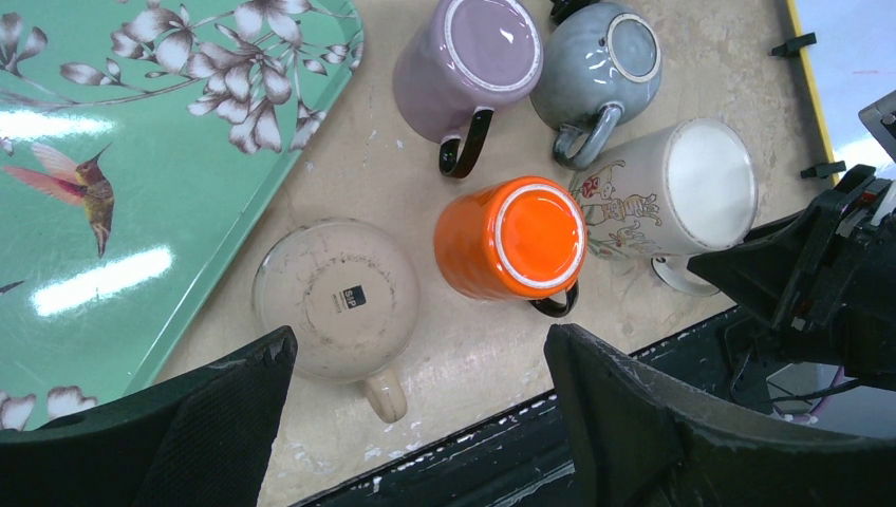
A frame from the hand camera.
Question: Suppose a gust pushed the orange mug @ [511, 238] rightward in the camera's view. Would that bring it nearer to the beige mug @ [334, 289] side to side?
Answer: No.

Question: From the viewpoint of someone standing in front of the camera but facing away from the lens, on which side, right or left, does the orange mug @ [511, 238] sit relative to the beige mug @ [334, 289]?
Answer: Right.

